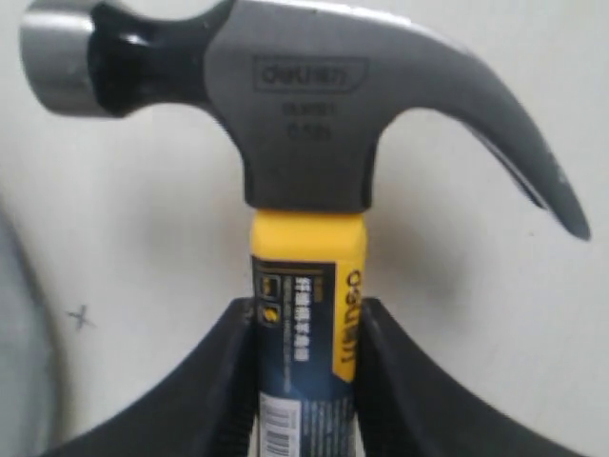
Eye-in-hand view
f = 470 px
Okay, how far behind the point at (343, 174) does the point at (599, 242) sit, in centimeters? Use a full sentence.
Answer: Measured from the camera, the point at (599, 242) sits behind the point at (343, 174) by 5.7 centimeters.
Estimate the distance between the camera and the point at (115, 353). Give it in centimeters. Use a full sentence.
Answer: Seen from the camera, the point at (115, 353) lies at a depth of 15.9 centimeters.
Distance of the point at (448, 308) from camera < 11 centimeters?
Answer: no
What depth does the camera see the point at (136, 143) at, in centimeters? Use a full sentence.
Answer: The range from the camera to the point at (136, 143) is 13.9 centimeters.
Length of the straight line joining the point at (344, 277) and the point at (448, 308), in centimeters? Use a full sentence.
Answer: The point at (344, 277) and the point at (448, 308) sit about 7.3 centimeters from each other.
How far away from the viewer does the point at (295, 427) sit, in centimeters? Tell me briefly.
Answer: The point at (295, 427) sits 9.7 centimeters from the camera.
